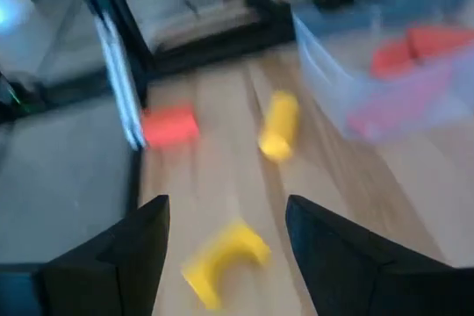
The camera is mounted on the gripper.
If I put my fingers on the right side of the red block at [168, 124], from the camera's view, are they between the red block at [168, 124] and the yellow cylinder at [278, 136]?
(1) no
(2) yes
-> 2
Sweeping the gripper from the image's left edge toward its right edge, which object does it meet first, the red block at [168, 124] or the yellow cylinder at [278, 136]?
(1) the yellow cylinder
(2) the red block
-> 2
